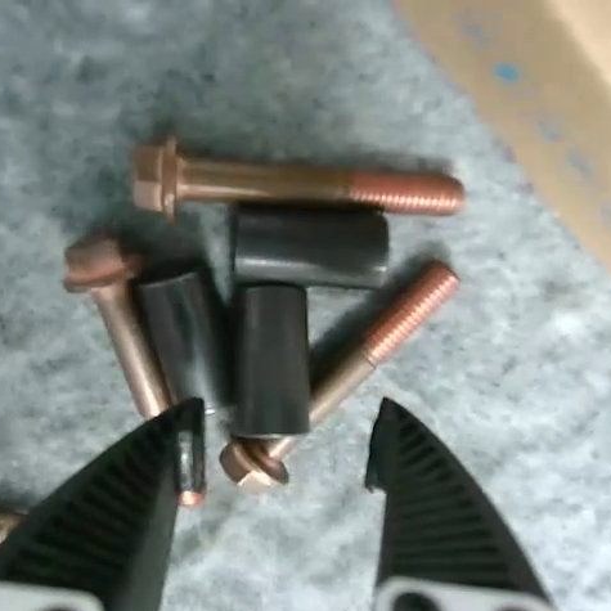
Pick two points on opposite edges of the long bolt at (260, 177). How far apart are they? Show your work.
Physical span ≈ 7.2 cm
Edge pixels: (134, 177), (454, 177)
Span in pixels = 454 − 134 = 320 px
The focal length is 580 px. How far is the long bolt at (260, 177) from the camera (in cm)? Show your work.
Depth = focal length × physical span / span in pixels = 580 × 7.2 / 320 = 13.1 cm
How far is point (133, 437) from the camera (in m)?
0.11
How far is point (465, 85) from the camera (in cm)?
12.9
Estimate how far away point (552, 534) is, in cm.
16.5
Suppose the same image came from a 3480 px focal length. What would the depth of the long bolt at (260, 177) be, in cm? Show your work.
Depth = focal length × physical span / span in pixels = 3480 × 7.2 / 320 = 78.3 cm
